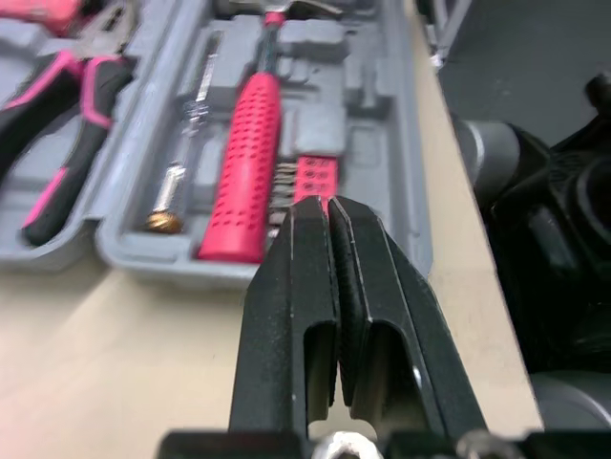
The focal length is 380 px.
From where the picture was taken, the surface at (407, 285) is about 0.064 m away.
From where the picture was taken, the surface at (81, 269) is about 0.144 m away.
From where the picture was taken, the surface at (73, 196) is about 0.139 m away.
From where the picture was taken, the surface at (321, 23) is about 0.216 m away.
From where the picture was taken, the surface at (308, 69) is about 0.205 m away.
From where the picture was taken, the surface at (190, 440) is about 0.050 m away.
